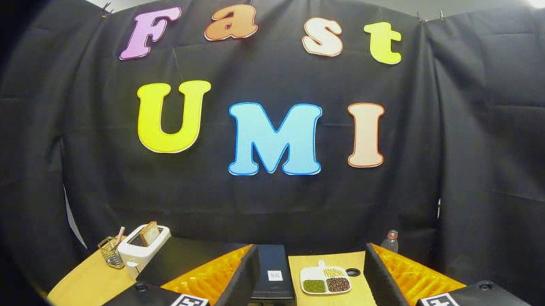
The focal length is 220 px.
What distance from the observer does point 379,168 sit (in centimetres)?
84.8

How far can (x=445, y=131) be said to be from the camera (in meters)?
0.74

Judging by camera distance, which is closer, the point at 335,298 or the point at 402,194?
the point at 335,298

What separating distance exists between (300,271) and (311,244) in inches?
9.02

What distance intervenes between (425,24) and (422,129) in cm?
77.6

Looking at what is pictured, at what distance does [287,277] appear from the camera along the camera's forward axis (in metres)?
0.39

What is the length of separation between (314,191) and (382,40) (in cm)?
88.4

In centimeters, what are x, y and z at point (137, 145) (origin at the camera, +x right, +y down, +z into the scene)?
(-57.0, -3.6, 78.3)

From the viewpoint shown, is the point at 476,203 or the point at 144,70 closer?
the point at 476,203

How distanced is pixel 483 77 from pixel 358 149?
705 millimetres

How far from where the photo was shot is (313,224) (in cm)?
83.8

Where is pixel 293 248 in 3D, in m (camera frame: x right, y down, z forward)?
(0.072, 0.458, 0.835)

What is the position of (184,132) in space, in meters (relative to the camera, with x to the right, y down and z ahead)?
(-0.340, -0.090, 0.795)

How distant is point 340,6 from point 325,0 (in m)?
0.09

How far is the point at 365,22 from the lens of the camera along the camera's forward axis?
0.84m

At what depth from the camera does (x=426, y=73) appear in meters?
0.81

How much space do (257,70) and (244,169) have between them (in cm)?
44.2

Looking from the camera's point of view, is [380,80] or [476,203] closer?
[476,203]

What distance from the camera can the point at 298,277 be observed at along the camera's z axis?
607mm

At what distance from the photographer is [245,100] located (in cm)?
81.3

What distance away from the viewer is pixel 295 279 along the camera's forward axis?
23.33 inches
